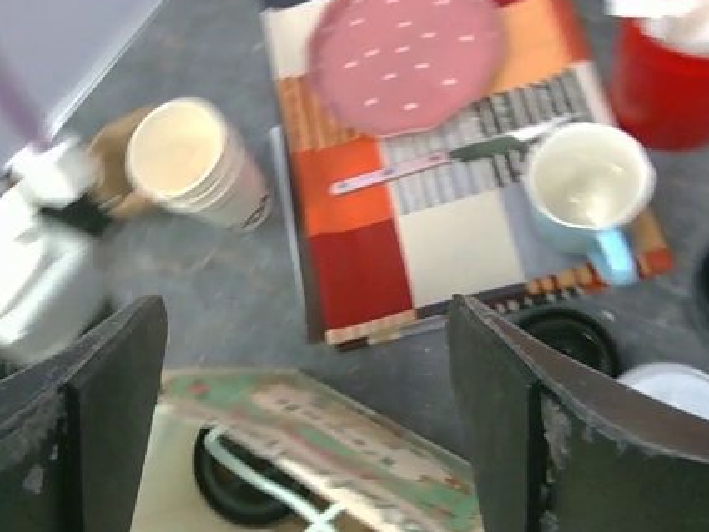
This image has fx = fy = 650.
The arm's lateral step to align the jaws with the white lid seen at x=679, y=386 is 0.237 m right.
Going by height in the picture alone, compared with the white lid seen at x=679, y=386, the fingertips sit higher.
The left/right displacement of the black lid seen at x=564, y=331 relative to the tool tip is 0.193 m right.
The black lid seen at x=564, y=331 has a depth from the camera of 0.495 m.
